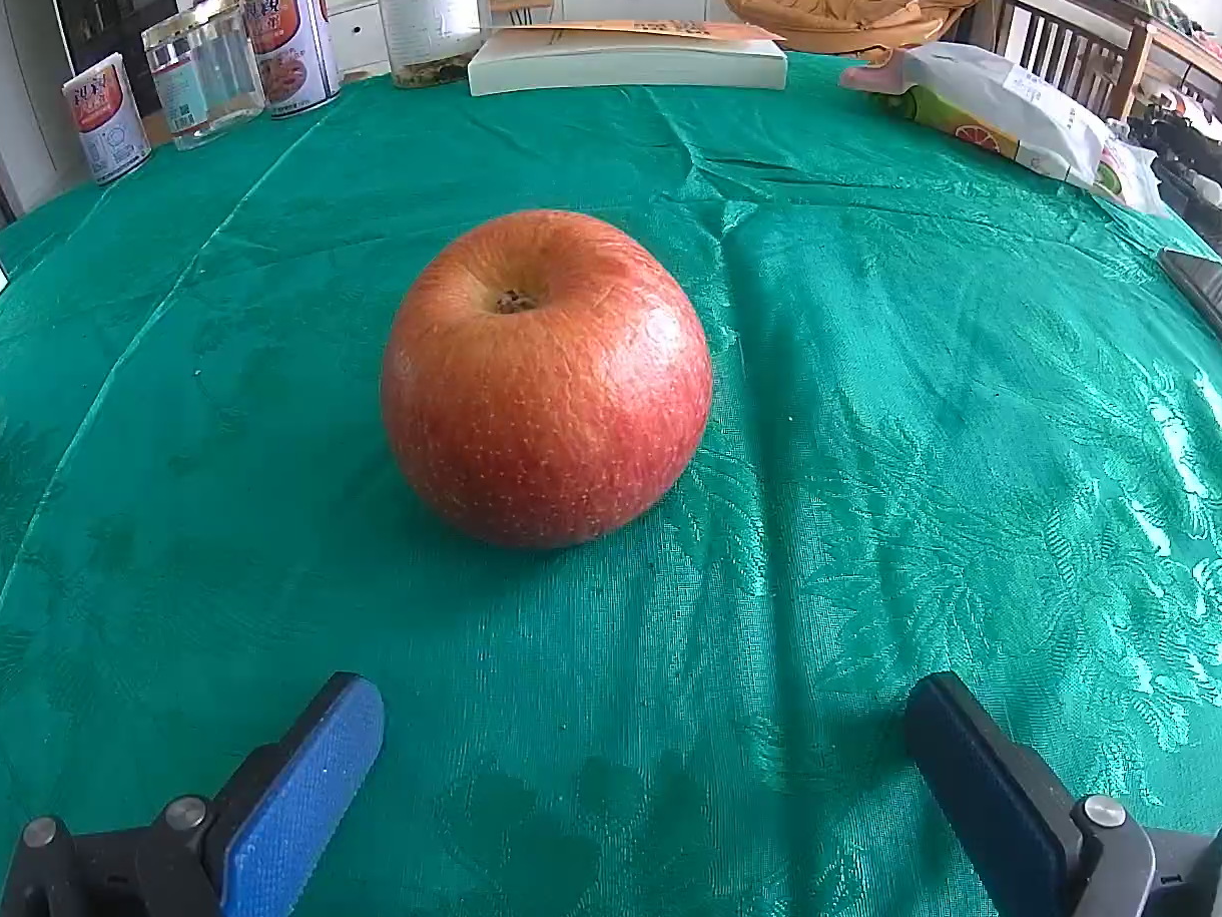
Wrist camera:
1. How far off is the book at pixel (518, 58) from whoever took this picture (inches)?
12.3
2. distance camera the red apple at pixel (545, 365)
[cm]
9.4
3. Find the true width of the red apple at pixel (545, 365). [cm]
6.1
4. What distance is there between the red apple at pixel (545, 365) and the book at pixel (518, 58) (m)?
0.344
